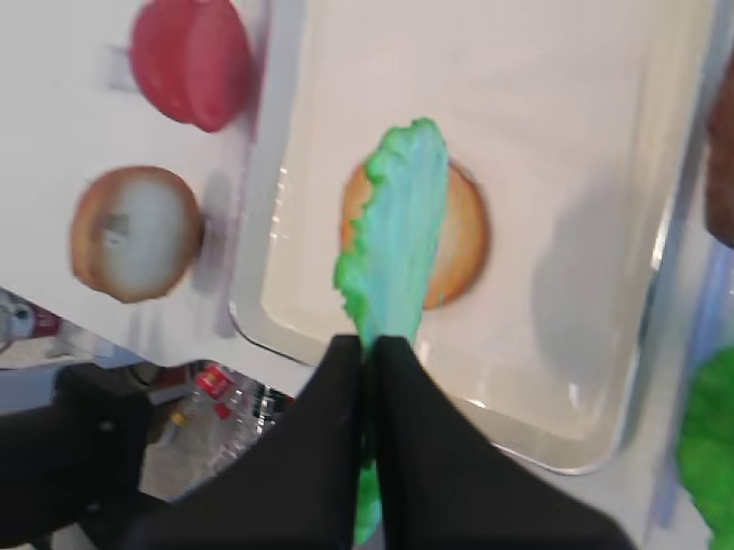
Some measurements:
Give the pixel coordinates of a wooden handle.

no wooden handle in view

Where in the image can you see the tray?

642,148

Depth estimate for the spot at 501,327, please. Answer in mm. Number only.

323

